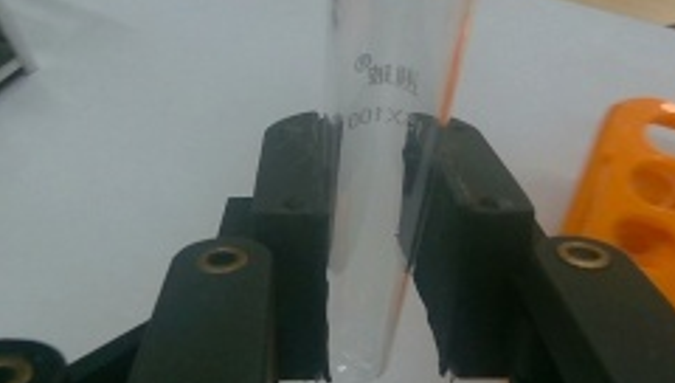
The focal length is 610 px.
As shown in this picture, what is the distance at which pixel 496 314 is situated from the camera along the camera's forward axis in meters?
0.081

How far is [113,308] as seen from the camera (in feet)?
0.732

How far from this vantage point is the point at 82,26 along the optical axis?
33.2cm

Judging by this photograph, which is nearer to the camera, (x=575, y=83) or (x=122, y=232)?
(x=122, y=232)

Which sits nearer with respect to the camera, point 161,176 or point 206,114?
point 161,176

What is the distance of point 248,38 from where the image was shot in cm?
31.8

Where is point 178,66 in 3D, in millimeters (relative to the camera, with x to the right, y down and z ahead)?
(-81, -64, 307)

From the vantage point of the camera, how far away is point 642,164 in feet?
0.626

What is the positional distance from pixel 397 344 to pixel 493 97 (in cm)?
12.9

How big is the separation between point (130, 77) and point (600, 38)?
23.5 cm

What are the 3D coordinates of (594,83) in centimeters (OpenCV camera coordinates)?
(11.9, -5.0, 28.3)

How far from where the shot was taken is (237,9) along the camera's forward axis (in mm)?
334

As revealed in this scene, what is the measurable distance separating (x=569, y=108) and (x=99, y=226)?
208 mm

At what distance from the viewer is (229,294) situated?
66mm

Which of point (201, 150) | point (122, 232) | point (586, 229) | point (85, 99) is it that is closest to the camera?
point (586, 229)

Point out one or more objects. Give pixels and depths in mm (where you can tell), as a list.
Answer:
- bare white desk (122, 116): 286 mm
- clear glass test tube (389, 116)

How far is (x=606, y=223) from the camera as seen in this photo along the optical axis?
17.9 centimetres

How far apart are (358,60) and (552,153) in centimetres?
20.9
